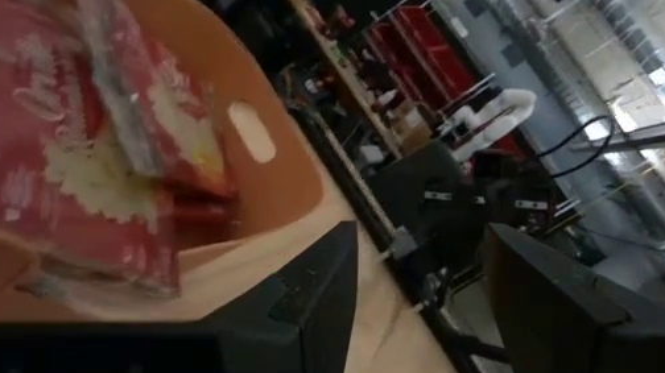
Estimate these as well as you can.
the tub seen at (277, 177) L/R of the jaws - Left.
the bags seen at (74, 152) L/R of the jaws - Left.
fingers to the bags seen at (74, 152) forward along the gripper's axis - 64 mm.
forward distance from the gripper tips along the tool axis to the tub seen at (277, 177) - 228 mm.
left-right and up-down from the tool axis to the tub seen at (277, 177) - 99 mm to the left, 71 mm down.
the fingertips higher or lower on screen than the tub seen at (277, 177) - Lower.
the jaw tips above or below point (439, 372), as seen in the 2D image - Above.
